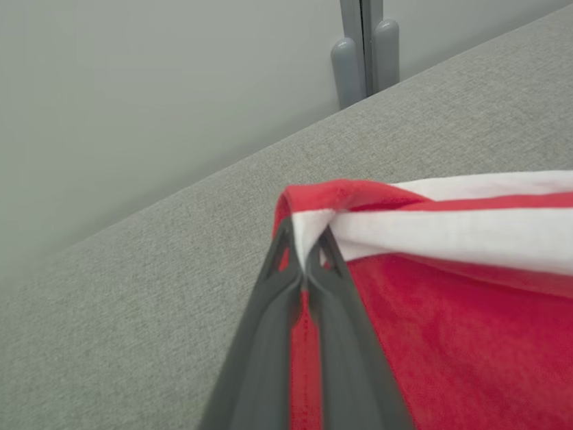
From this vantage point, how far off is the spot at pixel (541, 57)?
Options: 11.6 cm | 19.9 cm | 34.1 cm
19.9 cm
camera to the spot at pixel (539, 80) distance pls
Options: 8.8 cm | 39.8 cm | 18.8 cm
18.8 cm
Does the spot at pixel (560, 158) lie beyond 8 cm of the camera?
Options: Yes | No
Yes
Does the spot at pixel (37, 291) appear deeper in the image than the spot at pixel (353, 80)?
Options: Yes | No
No
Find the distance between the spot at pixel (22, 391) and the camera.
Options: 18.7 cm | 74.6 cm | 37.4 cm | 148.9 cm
18.7 cm
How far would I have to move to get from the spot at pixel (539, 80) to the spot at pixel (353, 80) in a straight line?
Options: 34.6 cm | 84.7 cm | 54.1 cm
34.6 cm
